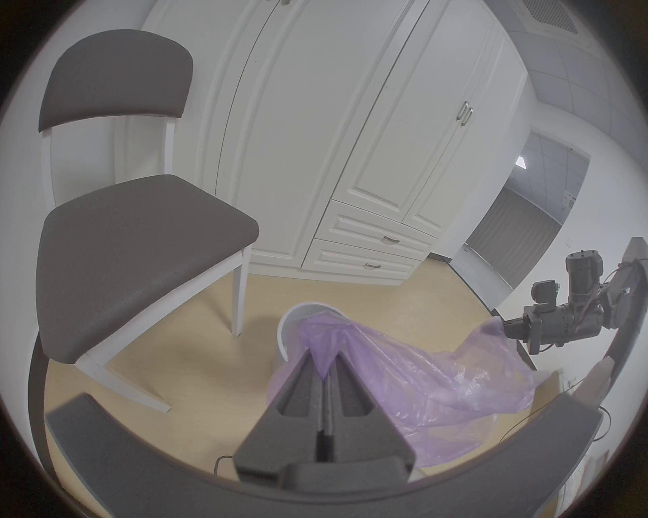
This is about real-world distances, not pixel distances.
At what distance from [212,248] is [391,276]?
3.475 ft

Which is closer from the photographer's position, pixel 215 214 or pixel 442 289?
pixel 215 214

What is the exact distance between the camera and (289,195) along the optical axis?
58.4 centimetres

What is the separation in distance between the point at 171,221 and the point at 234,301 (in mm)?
271

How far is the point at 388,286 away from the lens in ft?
3.80

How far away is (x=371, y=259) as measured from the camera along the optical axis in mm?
924

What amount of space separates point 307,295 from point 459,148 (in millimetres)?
1007

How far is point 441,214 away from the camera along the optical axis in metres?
0.84

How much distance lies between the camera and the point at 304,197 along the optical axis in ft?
1.98

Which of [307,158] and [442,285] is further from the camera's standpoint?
[442,285]

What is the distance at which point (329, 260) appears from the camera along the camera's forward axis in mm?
847

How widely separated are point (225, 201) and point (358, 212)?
1.661 feet

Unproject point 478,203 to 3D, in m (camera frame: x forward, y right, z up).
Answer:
(1.673, 1.925, 0.696)

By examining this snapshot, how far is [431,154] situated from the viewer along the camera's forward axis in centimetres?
59.4

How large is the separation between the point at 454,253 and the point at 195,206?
9.469 ft

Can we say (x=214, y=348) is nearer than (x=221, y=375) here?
No

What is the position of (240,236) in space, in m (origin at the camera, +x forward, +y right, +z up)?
(0.277, -0.141, 0.039)

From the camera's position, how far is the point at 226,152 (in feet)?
1.42

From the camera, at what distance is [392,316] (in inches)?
36.76

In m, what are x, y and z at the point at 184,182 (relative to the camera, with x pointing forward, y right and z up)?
(0.341, -0.345, 0.190)

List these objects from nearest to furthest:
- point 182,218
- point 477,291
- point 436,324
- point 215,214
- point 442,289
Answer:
point 182,218, point 215,214, point 436,324, point 442,289, point 477,291

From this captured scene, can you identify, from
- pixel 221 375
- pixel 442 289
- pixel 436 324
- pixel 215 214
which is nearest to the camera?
pixel 215 214

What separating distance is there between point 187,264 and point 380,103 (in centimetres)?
67.3
